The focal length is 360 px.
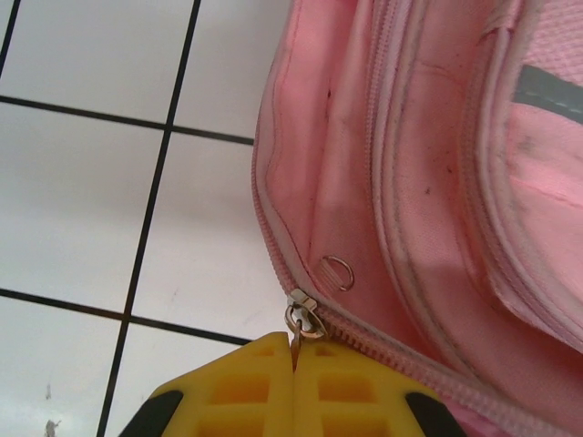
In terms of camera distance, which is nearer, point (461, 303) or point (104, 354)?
point (461, 303)

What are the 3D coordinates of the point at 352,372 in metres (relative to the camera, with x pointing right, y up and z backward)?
(0.012, -0.030, -0.072)

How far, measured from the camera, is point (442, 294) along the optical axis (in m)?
0.15

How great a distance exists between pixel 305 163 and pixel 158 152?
0.08 metres

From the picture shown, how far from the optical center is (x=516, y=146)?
0.17m

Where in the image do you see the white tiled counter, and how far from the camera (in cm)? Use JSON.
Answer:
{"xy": [82, 208], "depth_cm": 18.6}

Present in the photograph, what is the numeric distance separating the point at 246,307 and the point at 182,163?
0.08 m

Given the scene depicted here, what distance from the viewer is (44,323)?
0.18 metres

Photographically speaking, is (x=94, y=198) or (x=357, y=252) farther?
(x=94, y=198)

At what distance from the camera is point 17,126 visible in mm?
191

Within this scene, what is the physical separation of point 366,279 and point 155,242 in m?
0.11

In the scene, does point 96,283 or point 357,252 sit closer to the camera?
point 357,252

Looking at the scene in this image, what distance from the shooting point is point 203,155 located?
18.6cm

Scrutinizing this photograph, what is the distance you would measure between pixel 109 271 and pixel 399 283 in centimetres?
14.1

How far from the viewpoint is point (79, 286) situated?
18.2 cm

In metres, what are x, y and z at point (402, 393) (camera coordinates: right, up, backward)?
(0.020, -0.031, -0.064)

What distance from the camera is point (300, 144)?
0.540ft

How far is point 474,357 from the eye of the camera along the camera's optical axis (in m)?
0.14
